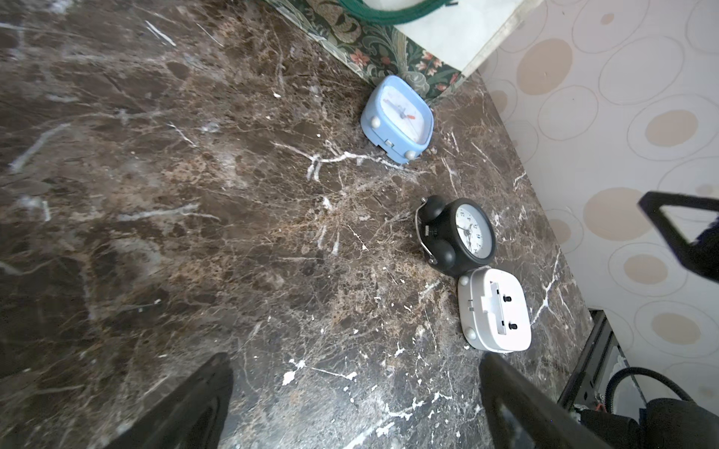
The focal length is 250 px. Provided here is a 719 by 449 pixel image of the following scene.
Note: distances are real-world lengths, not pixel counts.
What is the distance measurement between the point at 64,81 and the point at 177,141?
7.3cm

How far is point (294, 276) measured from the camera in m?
0.22

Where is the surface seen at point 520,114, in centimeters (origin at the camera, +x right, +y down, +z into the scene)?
(40.3, -25.2, 61.5)

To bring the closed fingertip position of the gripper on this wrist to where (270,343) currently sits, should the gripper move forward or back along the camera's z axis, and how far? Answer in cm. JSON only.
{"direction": "forward", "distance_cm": 9.8}

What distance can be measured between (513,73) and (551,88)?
9.4cm

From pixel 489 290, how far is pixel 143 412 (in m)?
0.32

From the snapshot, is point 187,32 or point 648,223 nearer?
point 187,32

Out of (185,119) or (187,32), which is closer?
(185,119)

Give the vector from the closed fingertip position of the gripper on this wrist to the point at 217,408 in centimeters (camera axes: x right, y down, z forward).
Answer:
(-4.7, 0.7, -1.1)

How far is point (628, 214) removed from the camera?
50.3 centimetres

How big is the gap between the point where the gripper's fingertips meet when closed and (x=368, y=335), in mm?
152

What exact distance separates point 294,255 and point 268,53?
0.21 m

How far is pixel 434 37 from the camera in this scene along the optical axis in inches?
11.04

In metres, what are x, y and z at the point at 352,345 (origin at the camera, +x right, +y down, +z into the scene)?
(-0.003, 0.103, 0.227)

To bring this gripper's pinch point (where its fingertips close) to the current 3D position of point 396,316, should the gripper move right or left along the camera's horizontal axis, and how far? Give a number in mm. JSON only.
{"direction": "right", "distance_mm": 41}

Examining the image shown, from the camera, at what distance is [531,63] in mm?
581

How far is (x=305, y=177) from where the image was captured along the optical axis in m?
0.26

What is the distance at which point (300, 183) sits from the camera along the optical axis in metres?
0.25

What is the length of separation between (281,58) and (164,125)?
5.87 inches

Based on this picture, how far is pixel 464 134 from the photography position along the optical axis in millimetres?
464

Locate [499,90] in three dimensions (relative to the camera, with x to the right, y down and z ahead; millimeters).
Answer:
(367, -322, 642)

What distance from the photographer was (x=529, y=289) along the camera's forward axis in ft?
1.38

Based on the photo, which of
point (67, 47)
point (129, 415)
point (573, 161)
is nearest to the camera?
point (129, 415)

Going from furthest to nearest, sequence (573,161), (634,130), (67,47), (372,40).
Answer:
(573,161) → (634,130) → (372,40) → (67,47)

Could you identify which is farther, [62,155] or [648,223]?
[648,223]

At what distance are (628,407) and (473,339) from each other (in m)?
0.46

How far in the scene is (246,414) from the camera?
172mm
